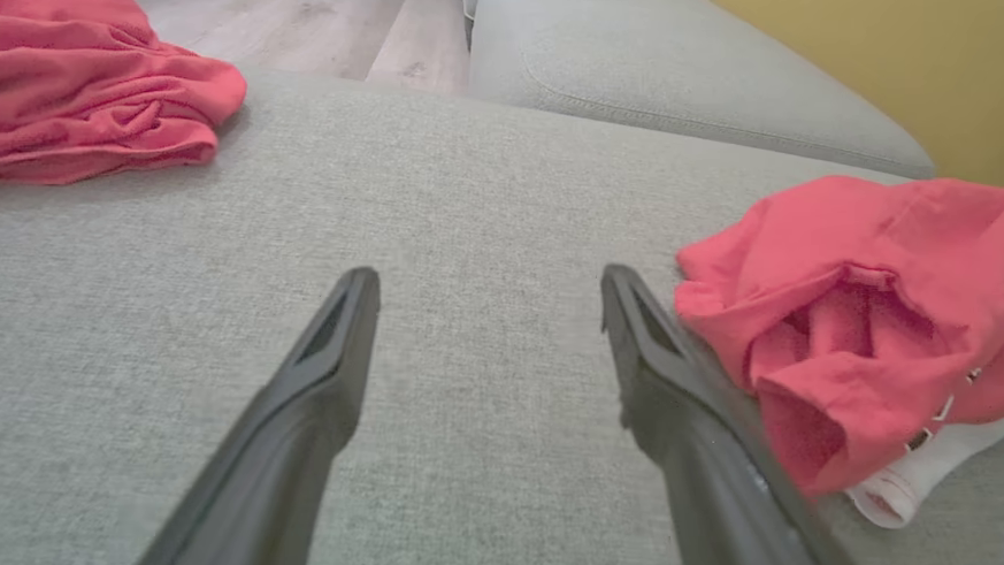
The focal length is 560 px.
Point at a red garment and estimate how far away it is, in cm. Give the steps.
Location: (872, 290)
Opposite edges: (882, 185), (988, 421)
Apparent span = sqrt((988 - 882)^2 + (421 - 185)^2) = 259 px
Physical span ≈ 9.5 cm
Distance = focal length * physical span / apparent span = 560 * 9.5 / 259 = 20.5 cm
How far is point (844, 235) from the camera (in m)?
0.207
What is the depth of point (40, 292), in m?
0.187
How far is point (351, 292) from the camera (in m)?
0.096
